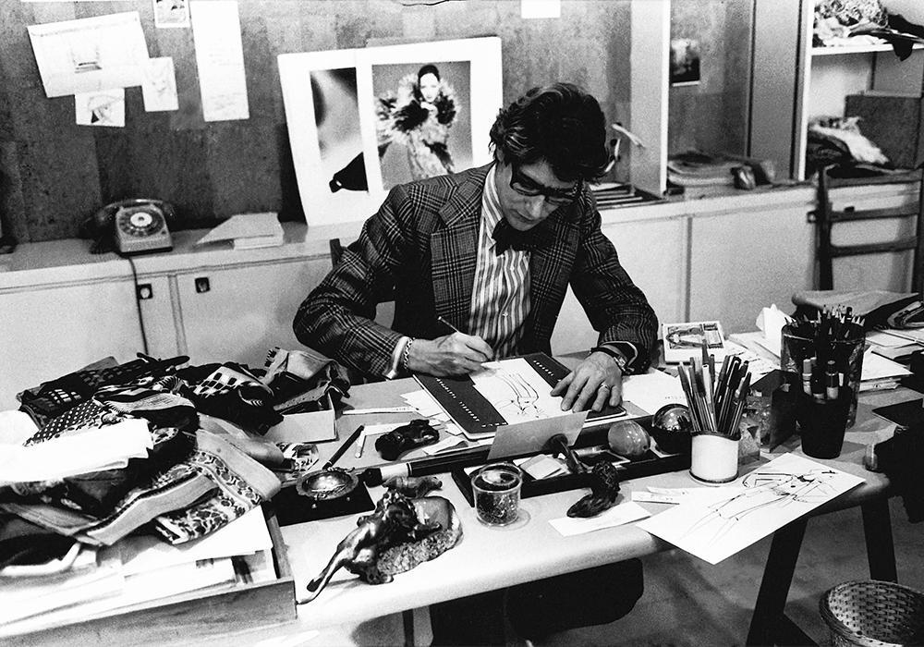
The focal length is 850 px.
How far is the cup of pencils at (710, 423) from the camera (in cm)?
153.1
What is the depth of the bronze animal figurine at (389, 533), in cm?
131.2
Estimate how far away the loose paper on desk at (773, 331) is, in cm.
222.5
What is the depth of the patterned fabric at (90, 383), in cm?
162.6
